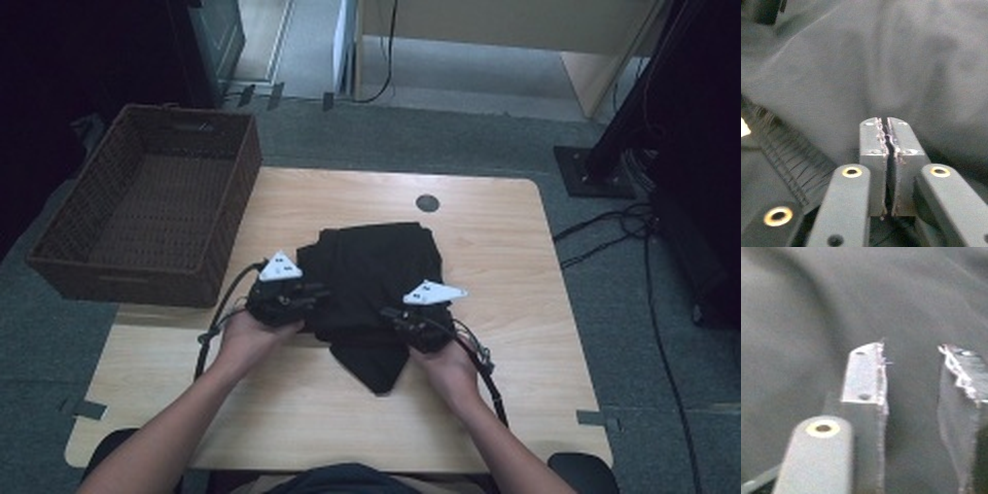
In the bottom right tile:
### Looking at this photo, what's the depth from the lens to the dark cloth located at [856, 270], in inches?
It's about 7.5 in away.

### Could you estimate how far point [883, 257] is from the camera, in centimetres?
About 19.7 cm.

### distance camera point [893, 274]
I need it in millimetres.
The depth is 191 mm.

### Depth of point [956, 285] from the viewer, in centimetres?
Roughly 19.1 cm from the viewpoint.

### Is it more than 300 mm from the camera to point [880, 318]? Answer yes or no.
No.

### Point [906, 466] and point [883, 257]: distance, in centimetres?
About 11.4 cm apart.

